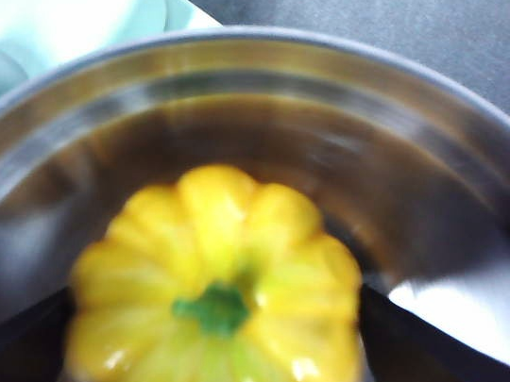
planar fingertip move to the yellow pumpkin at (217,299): 1 millimetre to the left; 20 millimetres up
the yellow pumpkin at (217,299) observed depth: 90 millimetres
